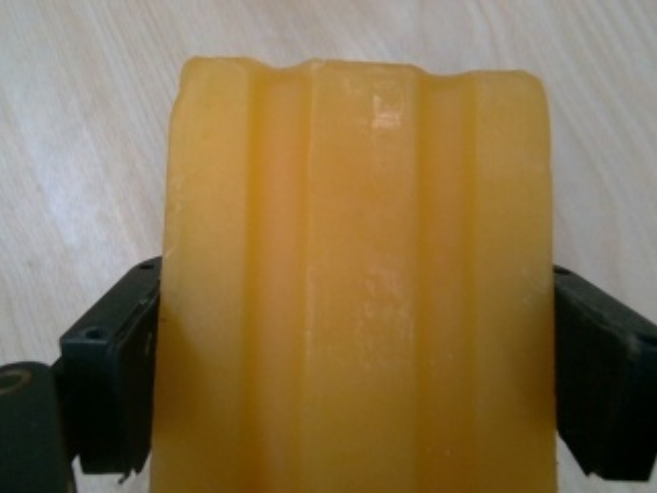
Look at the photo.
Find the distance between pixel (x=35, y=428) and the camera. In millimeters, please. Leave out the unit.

51

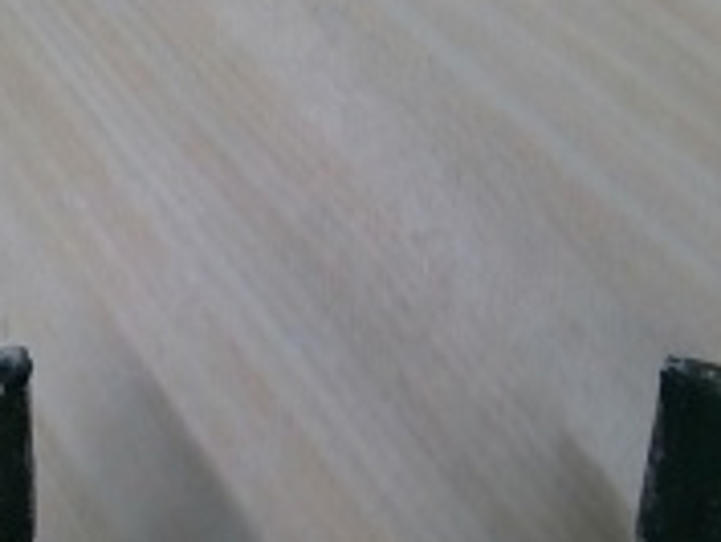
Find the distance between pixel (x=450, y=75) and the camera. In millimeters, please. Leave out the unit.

145

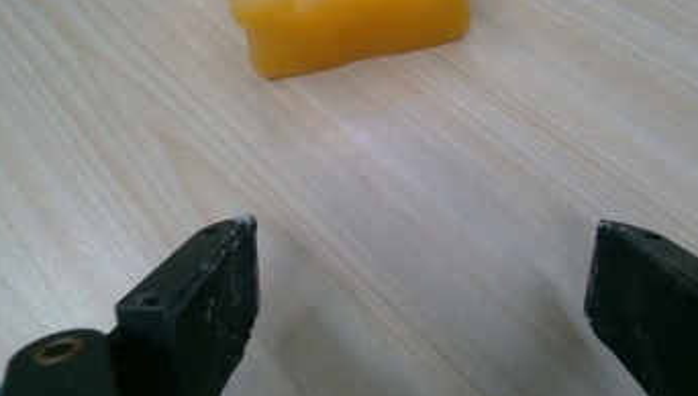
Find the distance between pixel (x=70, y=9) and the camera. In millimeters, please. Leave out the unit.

168

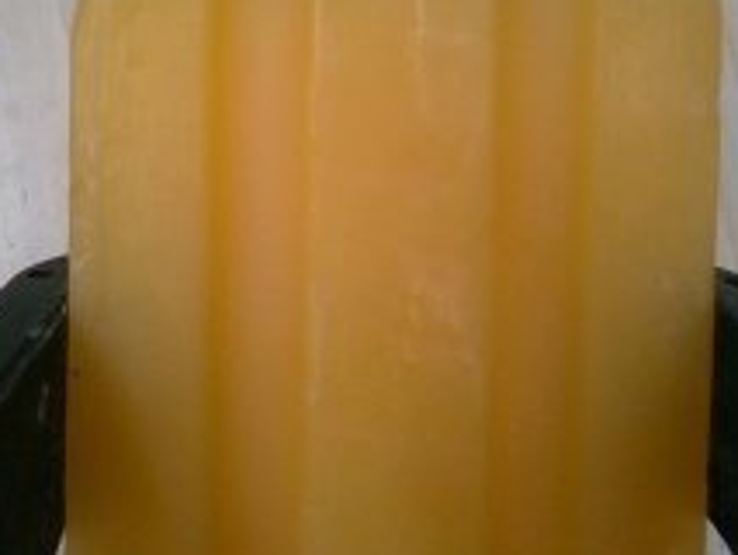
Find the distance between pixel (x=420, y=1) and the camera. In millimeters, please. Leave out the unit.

74

